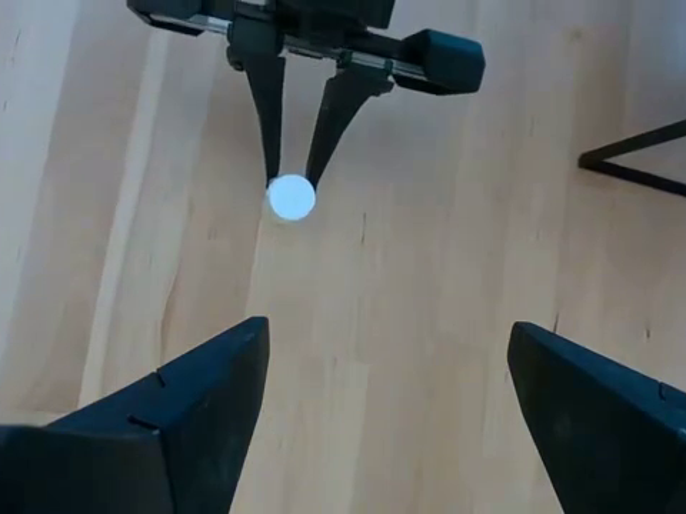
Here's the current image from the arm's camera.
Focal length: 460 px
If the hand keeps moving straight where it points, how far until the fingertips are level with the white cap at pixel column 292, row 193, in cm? roughly 16.8 centimetres
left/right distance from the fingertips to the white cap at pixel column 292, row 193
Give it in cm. left: 4.3 centimetres
